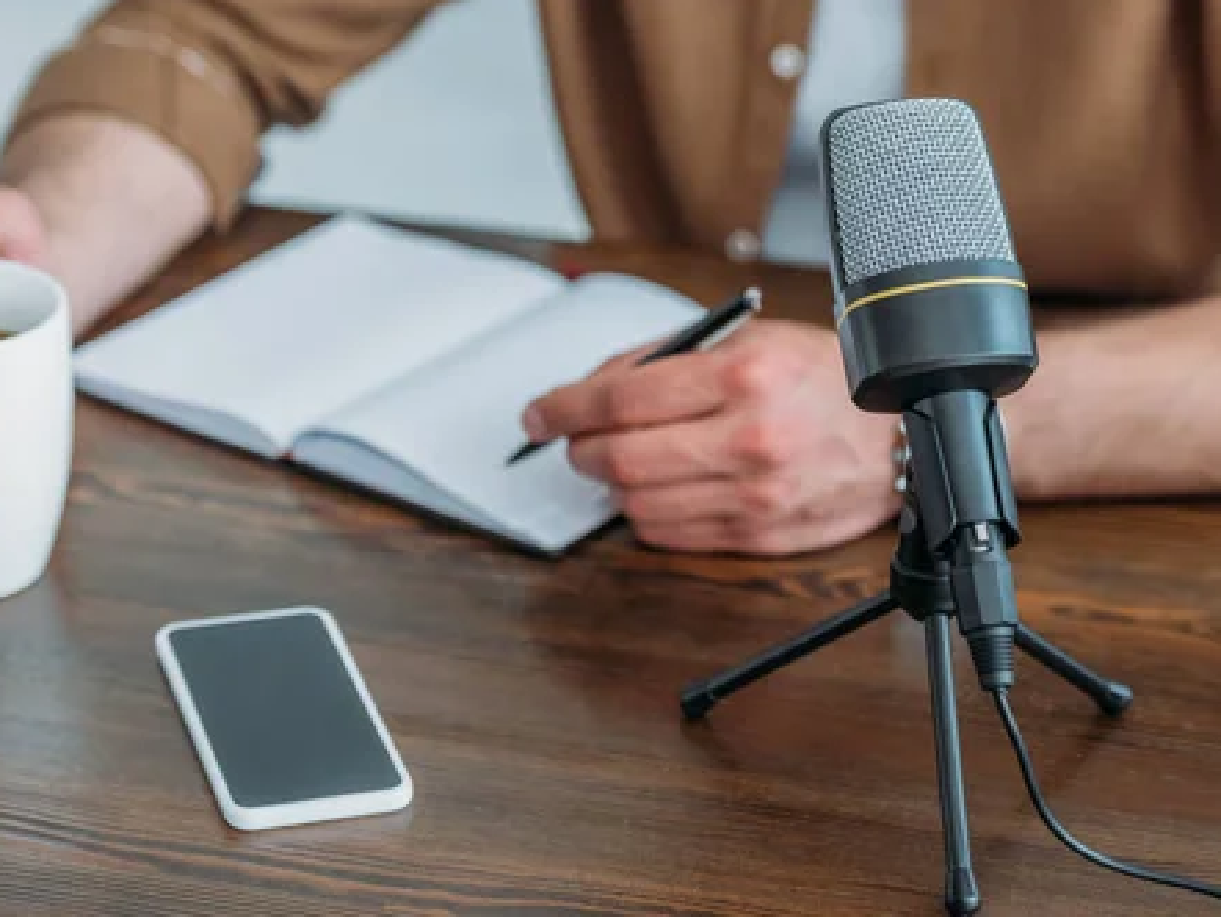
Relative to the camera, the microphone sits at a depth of 96 cm.
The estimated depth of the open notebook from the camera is 129 cm.
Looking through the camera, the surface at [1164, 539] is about 119 cm away.
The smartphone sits 107 cm from the camera.
